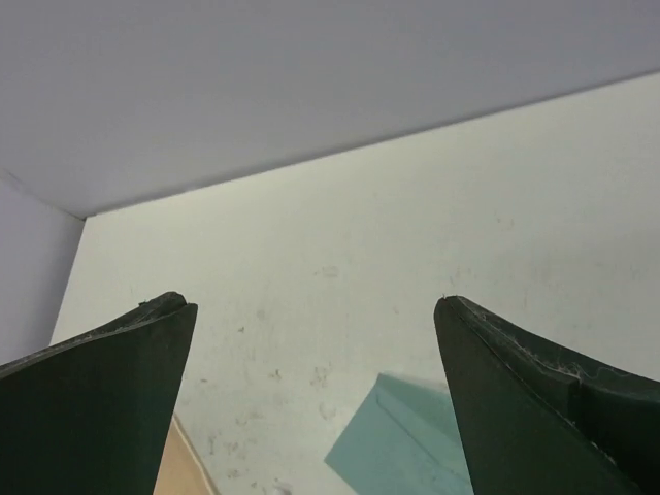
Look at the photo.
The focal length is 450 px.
Q: Compute the depth of the spot at (337, 434) in camera coordinates.
A: 5.426 m
B: 1.166 m
C: 2.516 m
D: 0.541 m
A: D
Q: distance camera the spot at (205, 94)
A: 0.146 m
B: 0.626 m
C: 0.303 m
A: B
Q: closest to cam between the spot at (543, 111) and the spot at (581, 424)?
A: the spot at (543, 111)
B: the spot at (581, 424)
A: B
Q: For this image, determine the depth of the spot at (215, 201).
A: 0.461 m
B: 0.263 m
C: 1.418 m
D: 0.809 m
A: D
Q: Can you see whether the spot at (267, 312) or the spot at (197, 267) is farther from the camera?
A: the spot at (197, 267)
B: the spot at (267, 312)
A: A
Q: Estimate the real-world distance between the spot at (543, 111) and the spot at (197, 267).
A: 1.560 m
B: 0.950 m
C: 0.579 m
A: C
